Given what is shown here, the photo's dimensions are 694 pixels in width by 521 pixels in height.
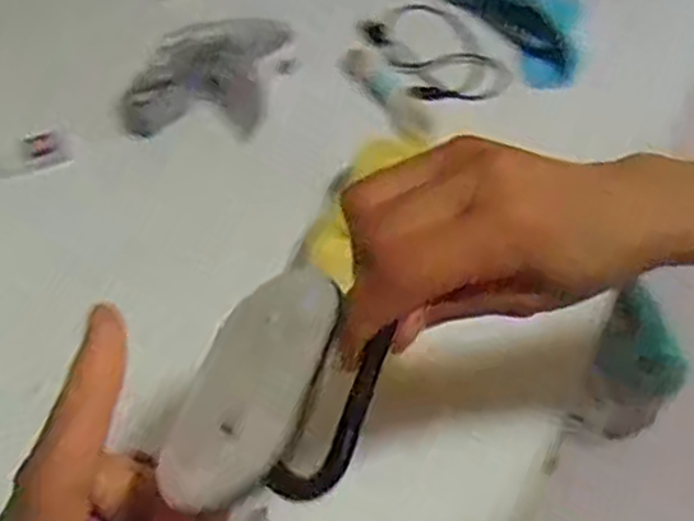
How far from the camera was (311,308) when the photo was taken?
20.9 cm

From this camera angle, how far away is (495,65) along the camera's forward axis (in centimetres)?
62.1

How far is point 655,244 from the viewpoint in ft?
0.947

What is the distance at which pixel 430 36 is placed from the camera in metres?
0.637

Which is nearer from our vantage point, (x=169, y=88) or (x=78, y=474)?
(x=78, y=474)

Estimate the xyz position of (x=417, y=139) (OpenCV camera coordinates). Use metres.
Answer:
(0.050, -0.085, 0.573)

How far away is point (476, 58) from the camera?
625mm

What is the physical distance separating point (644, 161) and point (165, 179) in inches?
14.90

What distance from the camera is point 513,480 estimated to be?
0.437 meters

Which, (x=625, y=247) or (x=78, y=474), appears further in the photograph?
(x=625, y=247)

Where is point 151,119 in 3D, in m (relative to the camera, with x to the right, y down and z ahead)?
(-0.138, -0.101, 0.599)

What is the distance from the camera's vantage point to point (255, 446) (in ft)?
0.620

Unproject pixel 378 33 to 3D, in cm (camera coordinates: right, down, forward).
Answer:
(2.5, -18.0, 64.8)

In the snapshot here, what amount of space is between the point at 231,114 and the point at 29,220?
153 mm

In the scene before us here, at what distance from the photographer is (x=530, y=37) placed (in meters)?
0.626

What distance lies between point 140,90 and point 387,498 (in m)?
0.338

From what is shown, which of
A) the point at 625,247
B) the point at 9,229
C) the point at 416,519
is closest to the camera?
the point at 625,247

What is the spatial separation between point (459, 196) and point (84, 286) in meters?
0.386

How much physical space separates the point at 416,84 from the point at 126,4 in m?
0.256

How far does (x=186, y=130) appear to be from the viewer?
1.970 feet

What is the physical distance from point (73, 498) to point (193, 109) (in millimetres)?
438

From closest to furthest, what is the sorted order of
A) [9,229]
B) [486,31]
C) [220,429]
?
1. [220,429]
2. [9,229]
3. [486,31]

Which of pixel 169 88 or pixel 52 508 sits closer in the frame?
pixel 52 508
